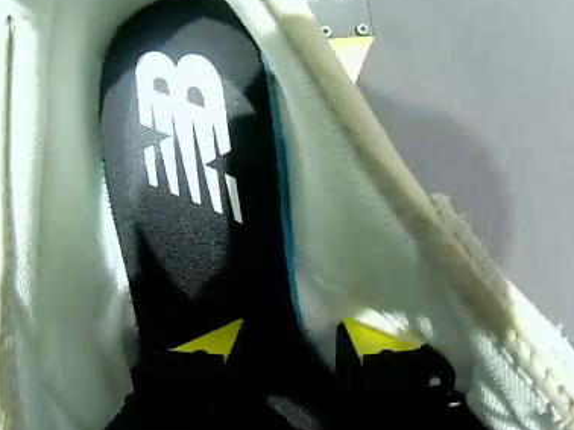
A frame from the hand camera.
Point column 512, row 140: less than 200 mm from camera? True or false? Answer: True.
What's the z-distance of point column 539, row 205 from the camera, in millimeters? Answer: 133
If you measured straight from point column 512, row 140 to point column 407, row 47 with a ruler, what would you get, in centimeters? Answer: 7.2
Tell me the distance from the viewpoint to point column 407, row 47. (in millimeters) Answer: 133
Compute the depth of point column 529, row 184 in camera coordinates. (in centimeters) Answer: 13.3
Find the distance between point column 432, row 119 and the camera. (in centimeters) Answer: 13.3
